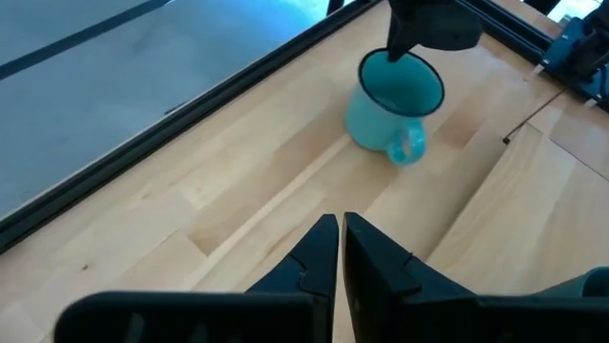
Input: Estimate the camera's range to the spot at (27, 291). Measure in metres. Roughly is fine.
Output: approximately 0.33m
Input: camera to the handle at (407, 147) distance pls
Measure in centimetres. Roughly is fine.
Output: approximately 40cm
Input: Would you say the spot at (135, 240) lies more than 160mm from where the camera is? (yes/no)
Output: yes
